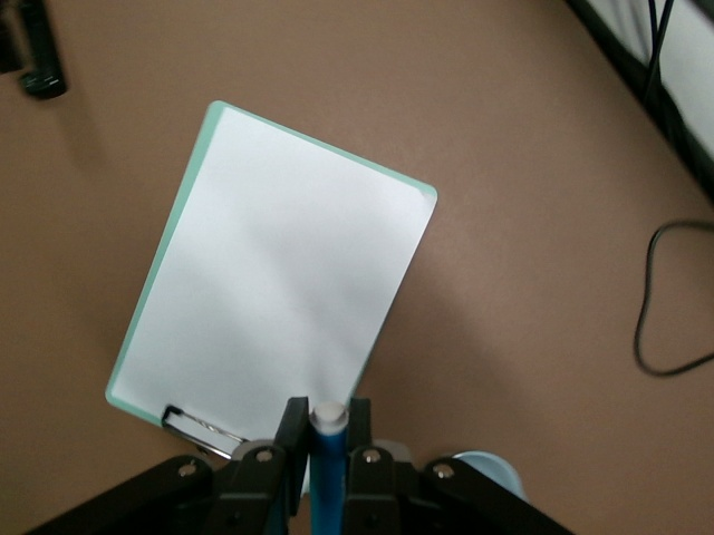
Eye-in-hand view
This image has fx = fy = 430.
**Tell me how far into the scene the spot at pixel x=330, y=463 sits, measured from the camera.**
Roughly 14.4 cm

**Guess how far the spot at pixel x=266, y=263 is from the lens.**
Roughly 39.5 cm

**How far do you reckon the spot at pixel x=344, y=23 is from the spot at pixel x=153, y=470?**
Roughly 38.0 cm

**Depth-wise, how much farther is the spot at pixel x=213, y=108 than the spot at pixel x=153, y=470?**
Roughly 28.3 cm

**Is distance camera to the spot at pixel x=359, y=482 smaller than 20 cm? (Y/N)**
Y

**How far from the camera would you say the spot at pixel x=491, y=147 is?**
Roughly 37.2 cm

